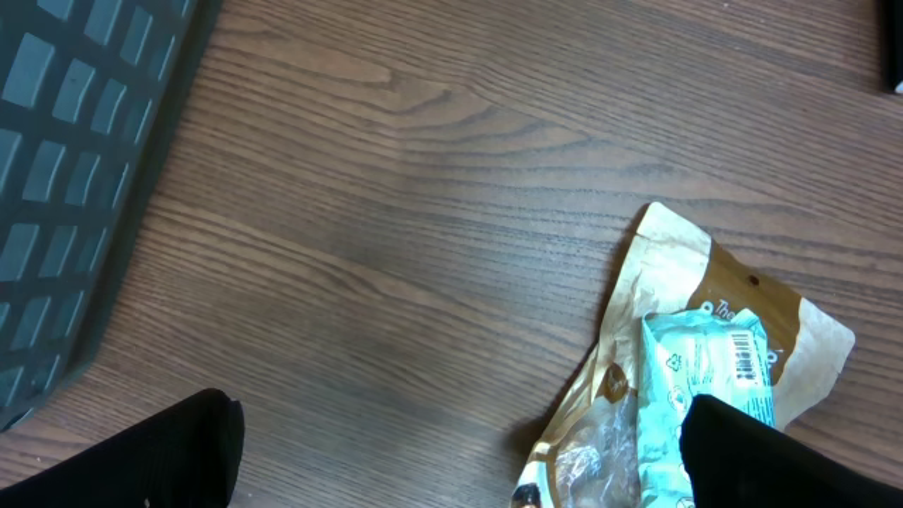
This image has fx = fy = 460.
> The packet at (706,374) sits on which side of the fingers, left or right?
Right.
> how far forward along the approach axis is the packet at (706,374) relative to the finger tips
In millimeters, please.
116mm.
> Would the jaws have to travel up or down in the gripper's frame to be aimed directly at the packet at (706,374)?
Down.
